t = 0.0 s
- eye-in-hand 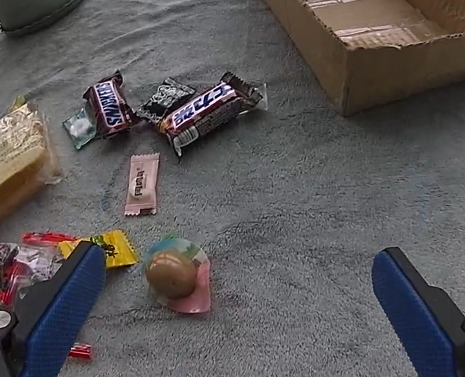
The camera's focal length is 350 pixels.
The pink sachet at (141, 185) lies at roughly nine inches from the camera.
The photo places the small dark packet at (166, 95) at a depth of eleven inches.
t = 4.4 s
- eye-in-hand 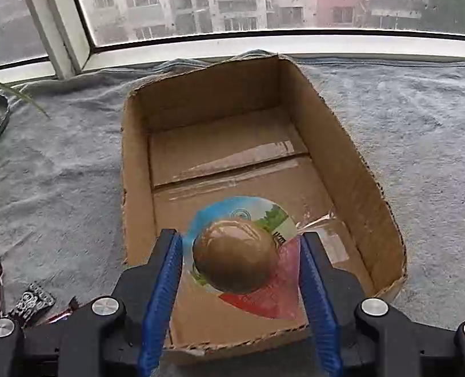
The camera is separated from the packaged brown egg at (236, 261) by four inches.
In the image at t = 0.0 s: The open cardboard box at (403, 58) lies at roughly eight inches from the camera.
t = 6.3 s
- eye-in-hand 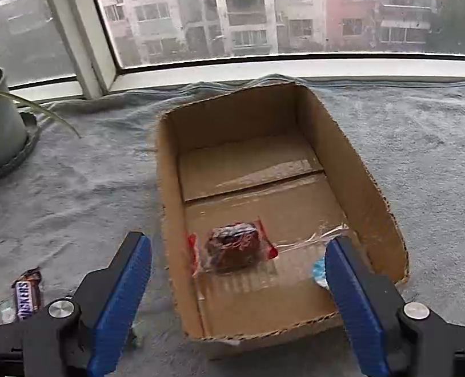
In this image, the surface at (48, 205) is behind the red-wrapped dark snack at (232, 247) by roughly four inches.
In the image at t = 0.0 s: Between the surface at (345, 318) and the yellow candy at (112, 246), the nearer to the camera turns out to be the surface at (345, 318).
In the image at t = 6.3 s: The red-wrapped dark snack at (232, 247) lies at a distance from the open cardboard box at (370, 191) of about five inches.
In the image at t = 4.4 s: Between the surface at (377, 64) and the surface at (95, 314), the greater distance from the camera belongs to the surface at (377, 64).
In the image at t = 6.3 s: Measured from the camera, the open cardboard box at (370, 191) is eleven inches away.
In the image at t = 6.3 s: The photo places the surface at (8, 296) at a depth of twelve inches.
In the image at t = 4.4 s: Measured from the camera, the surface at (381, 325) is three inches away.
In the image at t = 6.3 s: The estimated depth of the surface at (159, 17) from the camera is eighteen inches.
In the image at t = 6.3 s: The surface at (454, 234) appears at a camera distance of twelve inches.
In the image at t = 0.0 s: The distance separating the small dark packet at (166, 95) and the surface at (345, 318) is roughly eight inches.
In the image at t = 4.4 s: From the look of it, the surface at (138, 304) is three inches from the camera.
